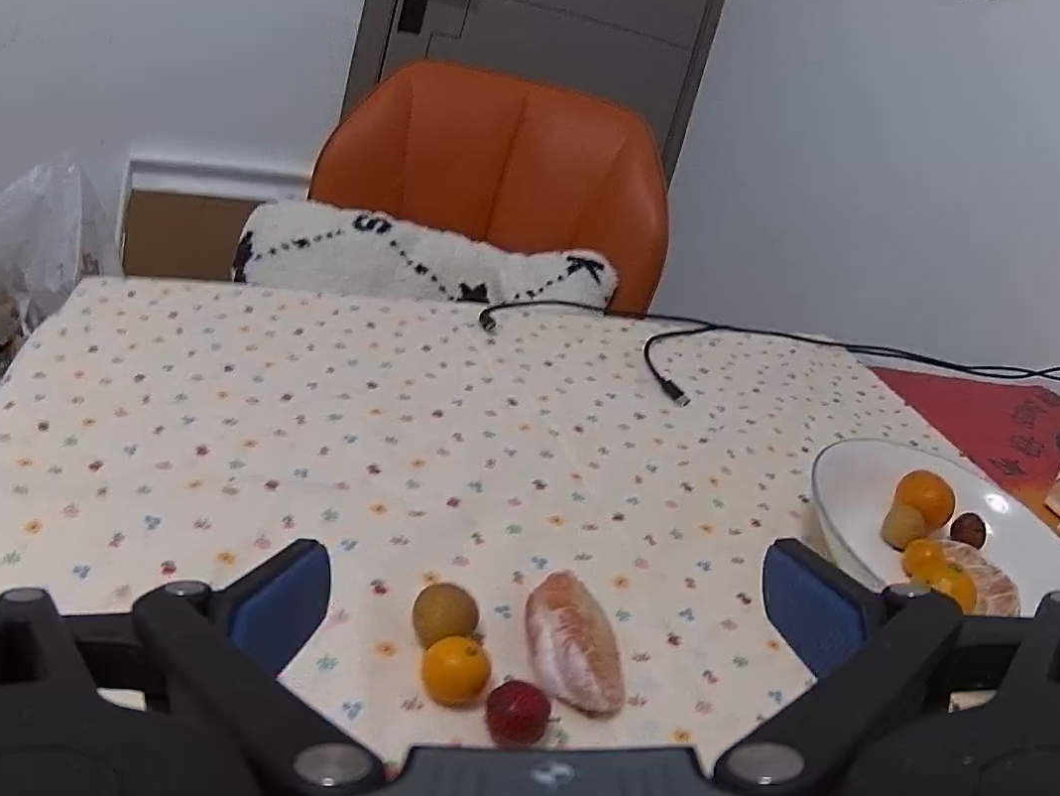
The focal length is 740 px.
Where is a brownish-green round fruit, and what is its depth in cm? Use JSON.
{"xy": [446, 611], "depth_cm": 26.7}
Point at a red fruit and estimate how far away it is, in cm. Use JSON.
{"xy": [516, 711], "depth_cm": 23.3}
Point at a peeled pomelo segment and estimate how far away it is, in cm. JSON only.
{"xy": [575, 641], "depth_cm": 26.8}
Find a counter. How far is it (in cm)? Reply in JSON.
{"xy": [261, 406], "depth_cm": 38.8}
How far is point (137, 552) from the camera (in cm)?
26.6
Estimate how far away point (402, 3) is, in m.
1.505
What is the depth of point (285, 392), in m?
0.408
